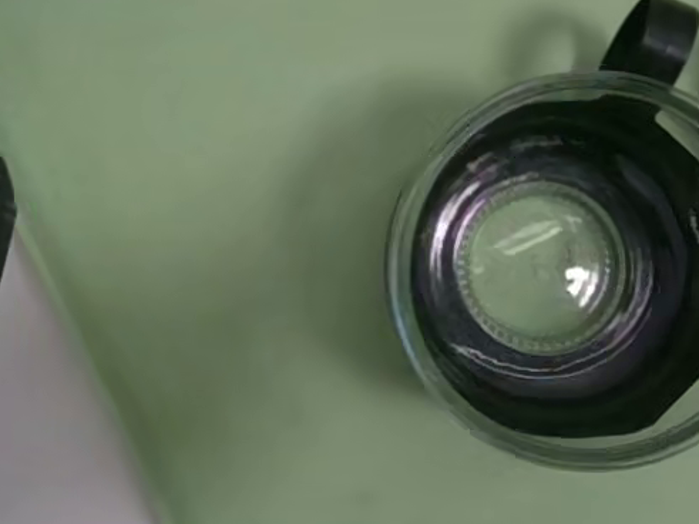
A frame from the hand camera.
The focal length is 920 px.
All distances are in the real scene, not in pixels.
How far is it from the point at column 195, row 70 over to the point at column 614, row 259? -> Around 0.112m.
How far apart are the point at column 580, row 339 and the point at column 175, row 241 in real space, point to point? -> roughly 0.100m
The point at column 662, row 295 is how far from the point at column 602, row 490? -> Roughly 0.050m.
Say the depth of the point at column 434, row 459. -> Approximately 0.226m.
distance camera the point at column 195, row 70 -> 0.225m or so.
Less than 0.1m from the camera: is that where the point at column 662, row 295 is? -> no
